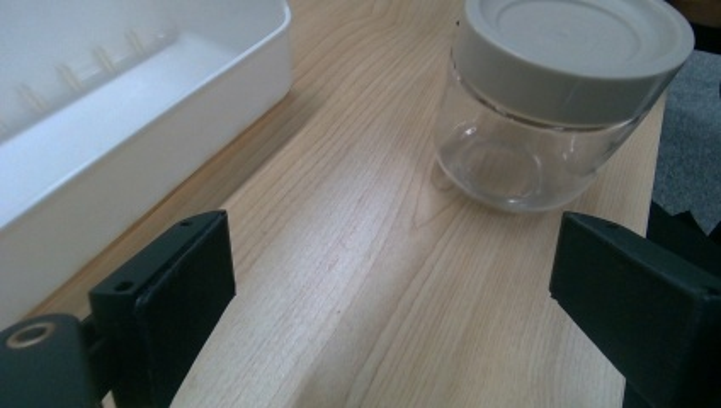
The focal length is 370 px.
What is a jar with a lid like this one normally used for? It is normally used for storing things such as food or small items.
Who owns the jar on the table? I can't tell from the photo who owns the jar.
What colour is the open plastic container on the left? The open plastic container is white.
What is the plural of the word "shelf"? The plural of "shelf" is "shelves".
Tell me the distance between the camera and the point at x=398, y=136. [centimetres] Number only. 22.2
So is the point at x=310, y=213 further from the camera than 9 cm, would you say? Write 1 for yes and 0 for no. 1
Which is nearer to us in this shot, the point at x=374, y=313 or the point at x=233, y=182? point at x=374, y=313
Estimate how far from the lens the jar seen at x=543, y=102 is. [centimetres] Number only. 12.4
